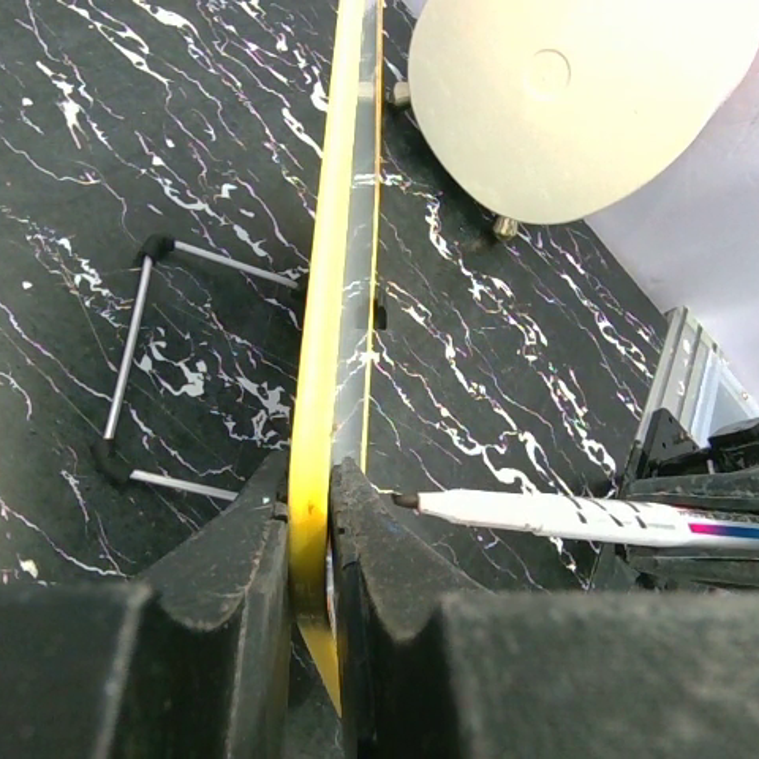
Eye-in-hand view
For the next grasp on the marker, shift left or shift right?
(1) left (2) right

(2) right

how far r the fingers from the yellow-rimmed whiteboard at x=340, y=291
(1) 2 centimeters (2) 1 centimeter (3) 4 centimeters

(3) 4 centimeters

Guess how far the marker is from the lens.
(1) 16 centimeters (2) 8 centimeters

(1) 16 centimeters

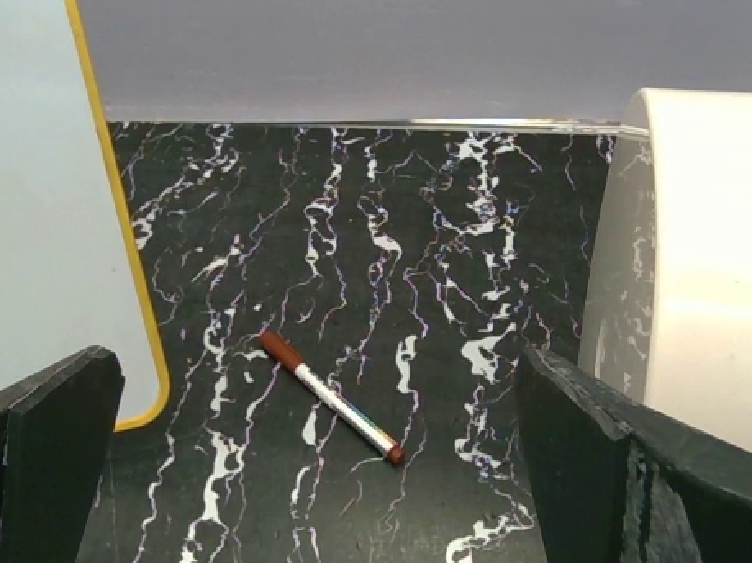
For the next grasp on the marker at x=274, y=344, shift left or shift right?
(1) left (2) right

(1) left

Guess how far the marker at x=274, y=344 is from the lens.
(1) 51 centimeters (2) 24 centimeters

(1) 51 centimeters

